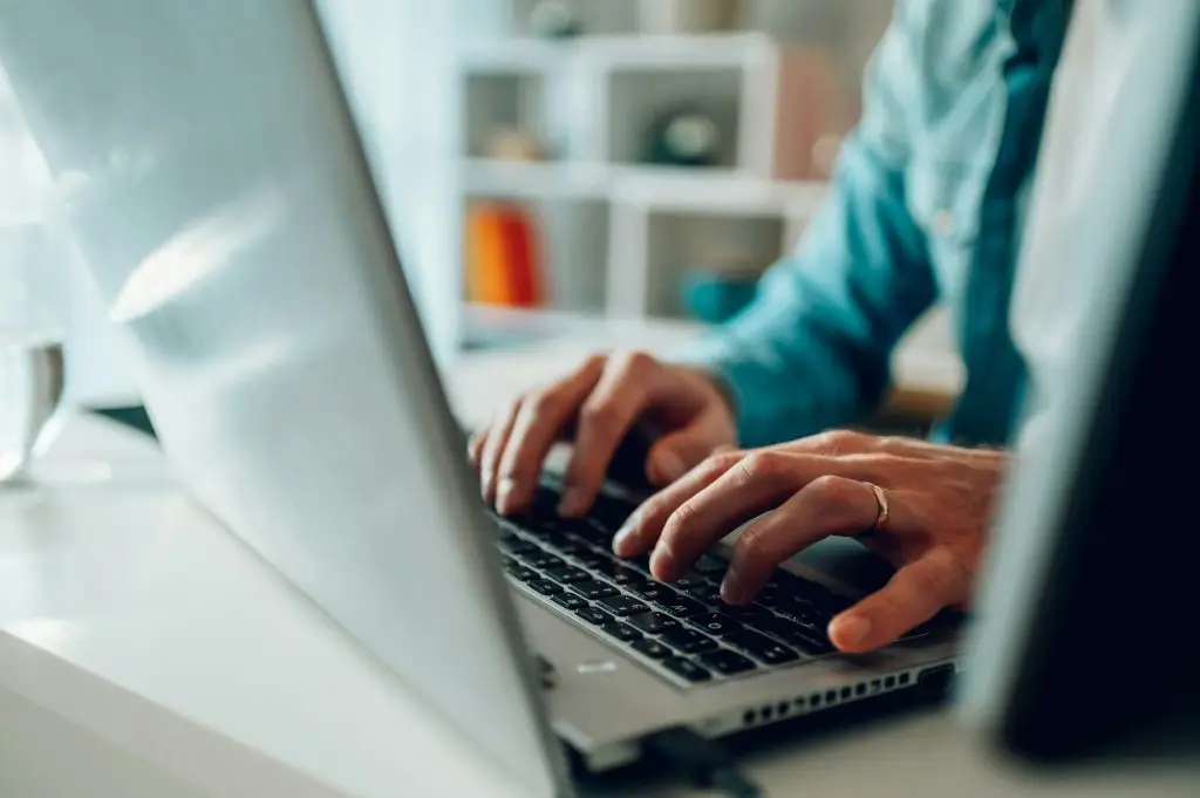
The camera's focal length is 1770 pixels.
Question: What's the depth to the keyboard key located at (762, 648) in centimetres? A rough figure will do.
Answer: 68 cm

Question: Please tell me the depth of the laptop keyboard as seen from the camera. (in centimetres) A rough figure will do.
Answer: 71 cm

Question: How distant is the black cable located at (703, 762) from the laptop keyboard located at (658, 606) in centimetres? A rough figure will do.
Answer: 9 cm

